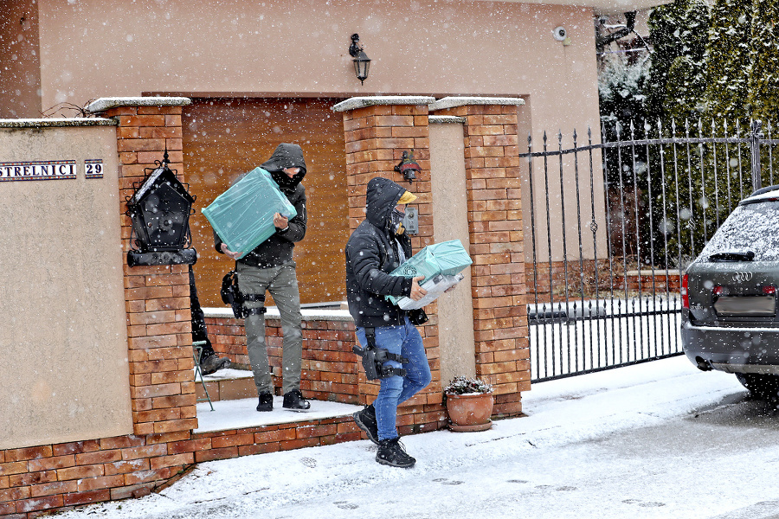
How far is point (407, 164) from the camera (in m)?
12.875
